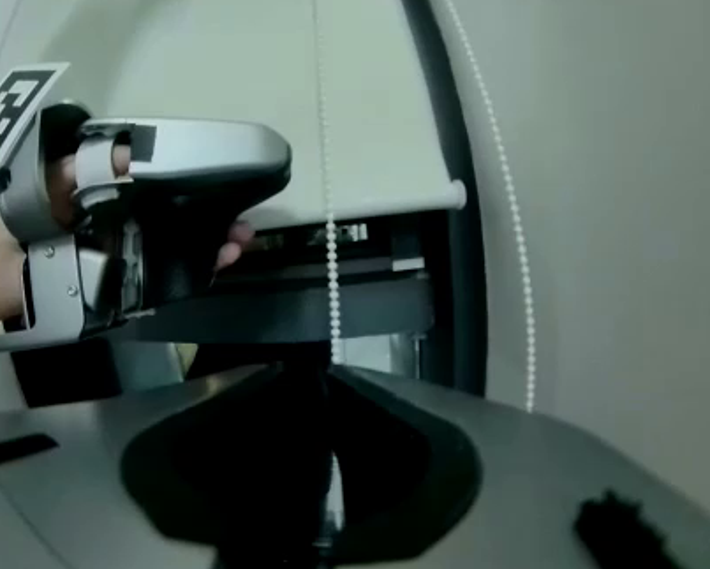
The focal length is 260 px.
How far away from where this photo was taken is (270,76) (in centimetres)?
18.8

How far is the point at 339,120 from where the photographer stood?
0.615 feet

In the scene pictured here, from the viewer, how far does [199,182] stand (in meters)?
0.10

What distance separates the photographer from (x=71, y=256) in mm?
78

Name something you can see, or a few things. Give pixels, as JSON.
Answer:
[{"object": "bottom rail", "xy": [397, 198]}, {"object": "roller blind", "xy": [254, 11]}]

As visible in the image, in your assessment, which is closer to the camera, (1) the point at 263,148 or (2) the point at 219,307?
(1) the point at 263,148

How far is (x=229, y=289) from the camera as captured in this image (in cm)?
27.7

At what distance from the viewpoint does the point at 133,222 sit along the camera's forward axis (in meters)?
0.12

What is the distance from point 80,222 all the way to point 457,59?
1.044ft

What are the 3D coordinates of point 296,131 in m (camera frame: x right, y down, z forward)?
(-0.046, -0.127, 0.193)

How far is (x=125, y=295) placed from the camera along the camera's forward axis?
0.398ft

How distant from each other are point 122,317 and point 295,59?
0.831 feet

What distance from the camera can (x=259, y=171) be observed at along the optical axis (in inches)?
4.41

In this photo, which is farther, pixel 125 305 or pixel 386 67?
pixel 386 67

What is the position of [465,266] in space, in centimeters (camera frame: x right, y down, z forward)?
(10.2, -1.4, 24.1)

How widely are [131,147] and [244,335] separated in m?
0.24

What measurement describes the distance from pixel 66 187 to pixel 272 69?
0.20 meters

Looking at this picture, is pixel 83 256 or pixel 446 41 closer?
pixel 83 256
